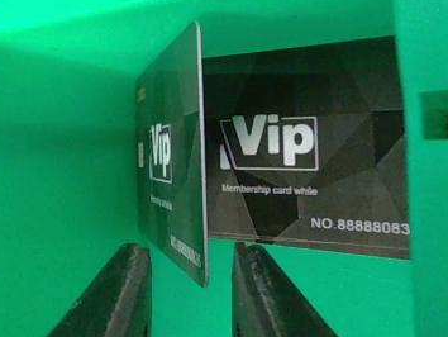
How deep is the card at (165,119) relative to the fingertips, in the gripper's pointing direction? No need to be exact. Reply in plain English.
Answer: Ignoring sideways offset, the card at (165,119) is ahead of the fingertips along the gripper's axis by 4 centimetres.
